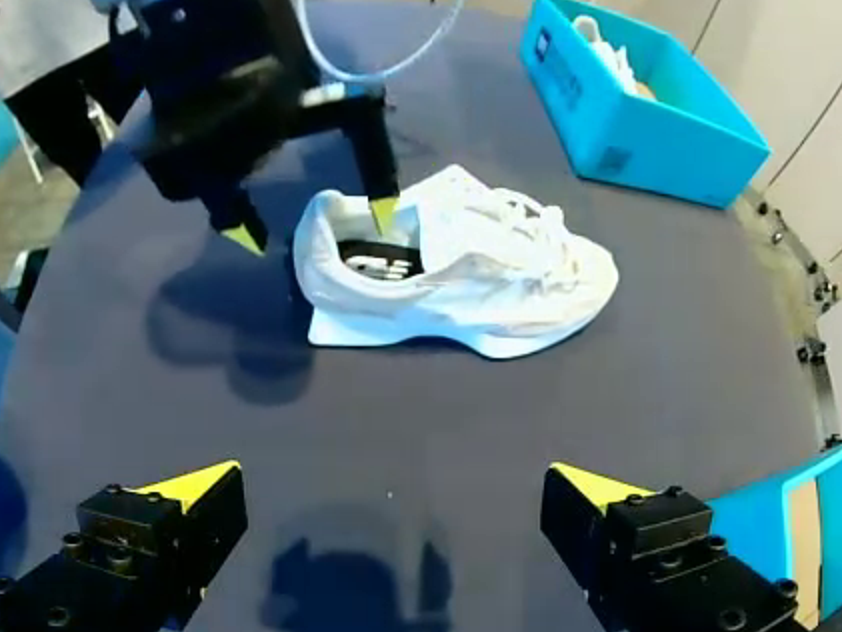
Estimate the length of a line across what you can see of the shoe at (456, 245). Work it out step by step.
Actual size ~ 13.2 cm
Edges: (449, 339), (463, 169)
Apparent size = sqrt((463 - 449)**2 + (339 - 169)**2) = 171 px
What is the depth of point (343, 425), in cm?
31.8
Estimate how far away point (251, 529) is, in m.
0.272
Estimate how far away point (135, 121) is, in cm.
47.9
